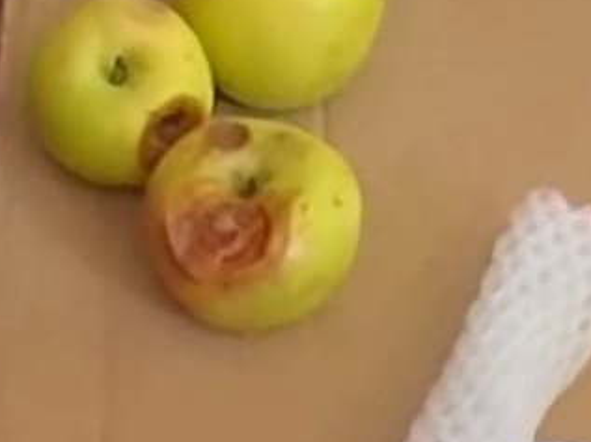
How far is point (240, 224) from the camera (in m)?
0.40
